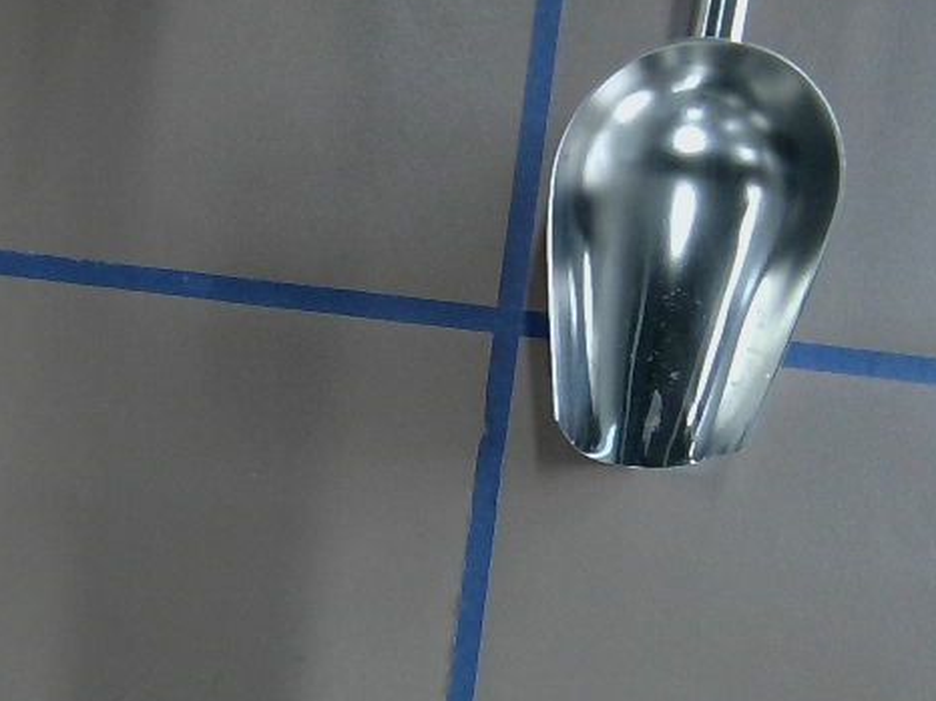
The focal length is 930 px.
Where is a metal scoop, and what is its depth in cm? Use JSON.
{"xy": [697, 171], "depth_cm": 32.7}
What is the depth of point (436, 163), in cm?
36.3
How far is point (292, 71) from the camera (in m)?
0.367
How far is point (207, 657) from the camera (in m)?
0.360
